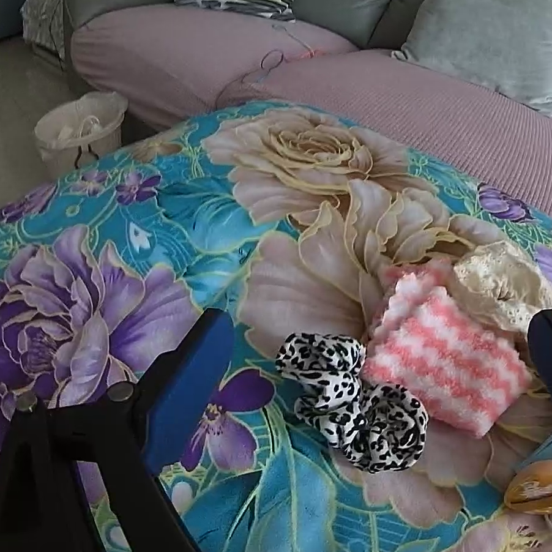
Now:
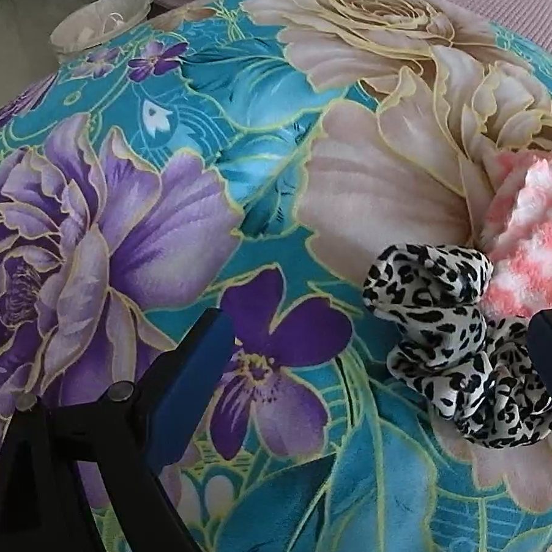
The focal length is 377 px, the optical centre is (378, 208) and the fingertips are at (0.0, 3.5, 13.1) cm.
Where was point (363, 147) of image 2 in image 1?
[287, 268]
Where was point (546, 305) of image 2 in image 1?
[415, 376]
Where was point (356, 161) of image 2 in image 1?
[281, 277]
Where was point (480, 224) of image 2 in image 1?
[370, 322]
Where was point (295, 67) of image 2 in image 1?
[240, 204]
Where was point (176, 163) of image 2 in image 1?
[155, 273]
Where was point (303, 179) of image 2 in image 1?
[244, 290]
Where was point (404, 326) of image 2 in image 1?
[300, 383]
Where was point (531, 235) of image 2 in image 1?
[399, 327]
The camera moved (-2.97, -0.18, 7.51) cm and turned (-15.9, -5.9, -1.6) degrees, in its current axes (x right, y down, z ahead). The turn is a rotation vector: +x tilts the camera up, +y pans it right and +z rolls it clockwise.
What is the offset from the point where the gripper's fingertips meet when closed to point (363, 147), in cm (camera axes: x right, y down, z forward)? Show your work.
In image 1: (287, 268)
Lens distortion: too large to triangulate
Estimated depth ~ 19.2 cm
Right of the camera = (x - centre x) * depth / focal length = (363 - 378) * 19.2 / 377 = -0.8 cm
Down from the camera = (y - centre y) * depth / focal length = (147 - 208) * 19.2 / 377 = -3.1 cm
From the fingertips = (right, down, depth) - fingertips = (-0.8, -3.1, 19.2) - (0.0, 3.5, 13.1) = (-0.8, -6.6, 6.1) cm
If I closed now, would that point be between the fingertips? no
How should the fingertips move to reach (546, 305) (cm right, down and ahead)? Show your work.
In image 1: (415, 376)
Lens distortion: too large to triangulate
Estimated depth ~ 14.4 cm
Right of the camera ~ 7.1 cm
Down from the camera ~ 4.1 cm
From the fingertips = (right, down, depth) - fingertips = (7.1, 4.1, 14.4) - (0.0, 3.5, 13.1) = (7.1, 0.6, 1.3) cm
If I closed now, would that point be between the fingertips? no
